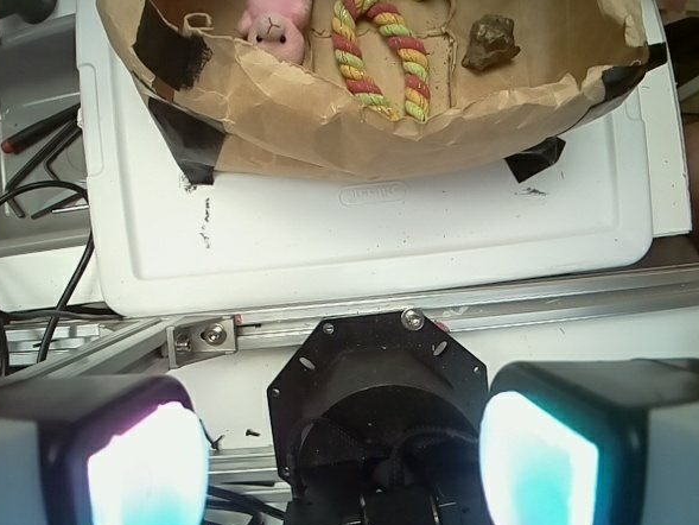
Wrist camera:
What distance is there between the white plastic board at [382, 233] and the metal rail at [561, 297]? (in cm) approx 14.4cm
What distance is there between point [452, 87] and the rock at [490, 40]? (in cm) approx 3.9cm
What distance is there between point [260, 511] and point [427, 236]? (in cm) approx 23.8cm
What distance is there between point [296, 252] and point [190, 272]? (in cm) approx 7.9cm
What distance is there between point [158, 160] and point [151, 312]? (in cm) approx 11.4cm
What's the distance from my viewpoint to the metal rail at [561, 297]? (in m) Depth: 0.297m.
